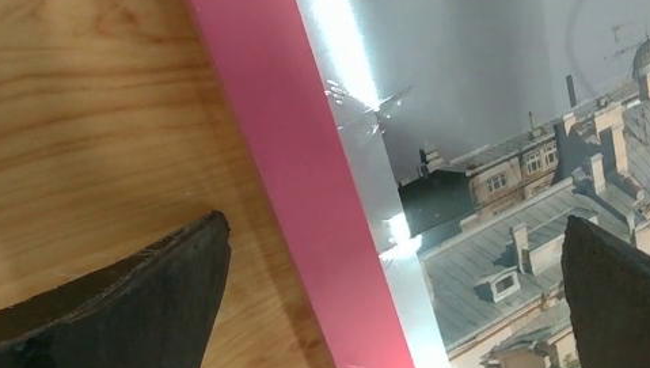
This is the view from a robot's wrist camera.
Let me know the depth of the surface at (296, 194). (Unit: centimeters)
About 14.7 cm from the camera.

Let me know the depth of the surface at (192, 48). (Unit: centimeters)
About 14.2 cm from the camera.

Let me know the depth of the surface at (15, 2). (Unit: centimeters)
About 12.9 cm from the camera.

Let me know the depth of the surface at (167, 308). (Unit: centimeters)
About 11.6 cm from the camera.

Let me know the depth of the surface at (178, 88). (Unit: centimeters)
About 14.4 cm from the camera.

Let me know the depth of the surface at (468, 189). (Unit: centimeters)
About 16.6 cm from the camera.

